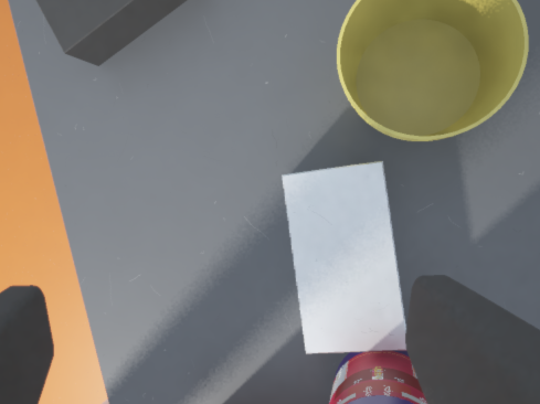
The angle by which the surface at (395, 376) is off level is 90 deg.
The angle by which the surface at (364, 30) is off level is 85 deg.
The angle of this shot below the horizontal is 78 deg.
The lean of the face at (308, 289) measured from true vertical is 90 deg.
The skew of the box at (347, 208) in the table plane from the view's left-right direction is 82 deg.
